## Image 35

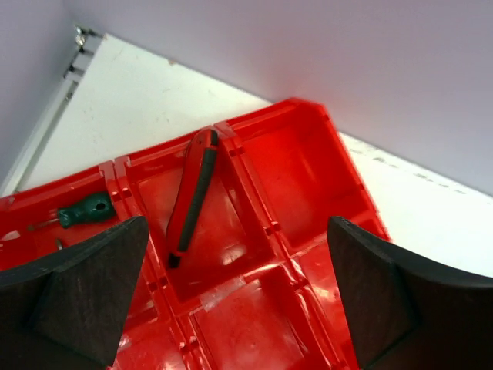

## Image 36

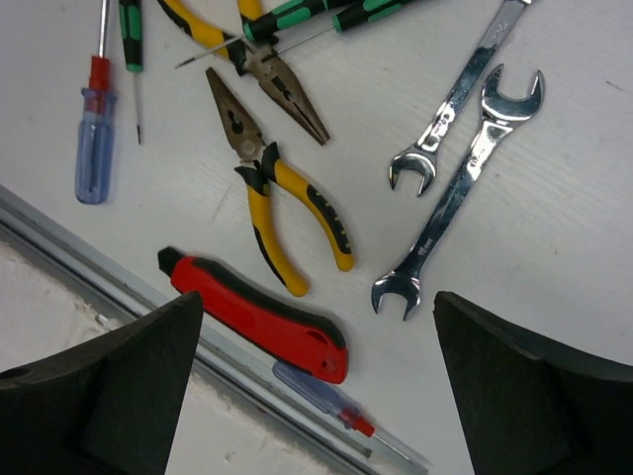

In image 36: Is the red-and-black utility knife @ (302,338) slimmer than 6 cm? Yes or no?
yes
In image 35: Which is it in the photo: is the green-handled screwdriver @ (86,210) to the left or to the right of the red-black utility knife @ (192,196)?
left
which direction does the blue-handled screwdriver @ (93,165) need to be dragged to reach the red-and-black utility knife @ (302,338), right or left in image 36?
right
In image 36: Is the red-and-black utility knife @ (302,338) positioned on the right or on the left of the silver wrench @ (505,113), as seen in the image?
left
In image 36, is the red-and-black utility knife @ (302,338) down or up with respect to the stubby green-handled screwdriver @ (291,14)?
down
